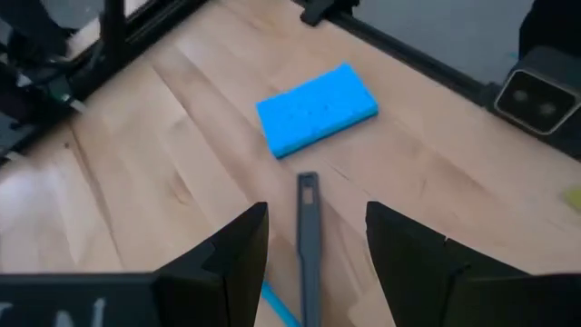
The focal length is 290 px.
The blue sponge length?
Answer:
0.102m.
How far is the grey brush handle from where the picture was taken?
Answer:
0.252m.
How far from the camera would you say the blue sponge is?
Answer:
0.273m.
